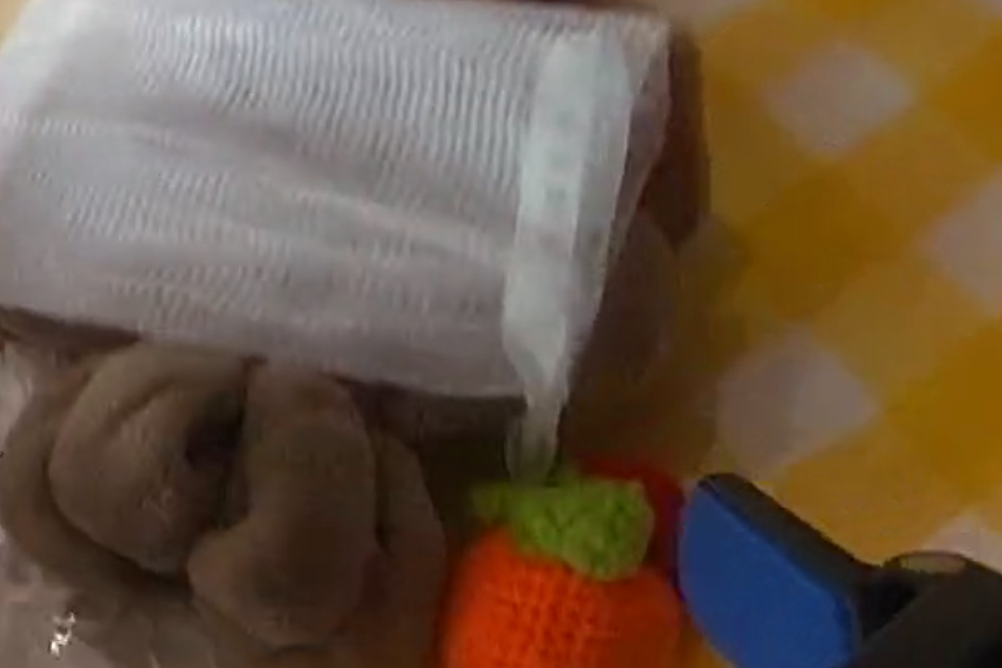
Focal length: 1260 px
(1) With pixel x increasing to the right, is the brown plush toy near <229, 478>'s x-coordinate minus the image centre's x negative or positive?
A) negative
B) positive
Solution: A
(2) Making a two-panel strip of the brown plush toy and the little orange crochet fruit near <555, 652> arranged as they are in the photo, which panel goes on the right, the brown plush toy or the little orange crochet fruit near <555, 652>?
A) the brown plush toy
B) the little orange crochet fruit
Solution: B
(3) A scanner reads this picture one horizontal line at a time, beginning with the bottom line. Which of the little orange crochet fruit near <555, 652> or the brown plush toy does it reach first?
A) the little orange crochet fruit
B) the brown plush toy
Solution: A
